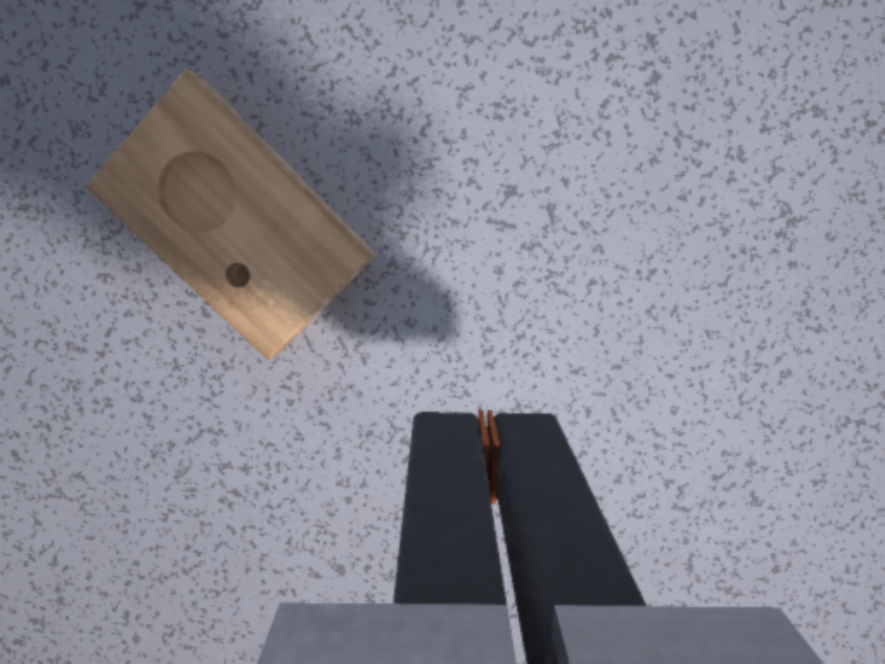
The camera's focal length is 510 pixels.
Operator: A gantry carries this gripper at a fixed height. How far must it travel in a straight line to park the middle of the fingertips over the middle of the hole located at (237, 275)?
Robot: 6.9 cm
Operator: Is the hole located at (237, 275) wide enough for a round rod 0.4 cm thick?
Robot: yes
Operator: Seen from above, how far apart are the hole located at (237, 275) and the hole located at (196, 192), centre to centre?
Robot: 2.2 cm
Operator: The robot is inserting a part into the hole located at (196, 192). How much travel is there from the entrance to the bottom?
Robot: 0.3 cm
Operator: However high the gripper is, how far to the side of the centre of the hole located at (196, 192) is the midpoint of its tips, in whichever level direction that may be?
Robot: 8.7 cm
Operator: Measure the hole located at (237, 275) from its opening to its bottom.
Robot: 0.7 cm
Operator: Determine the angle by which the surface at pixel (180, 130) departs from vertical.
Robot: 90°
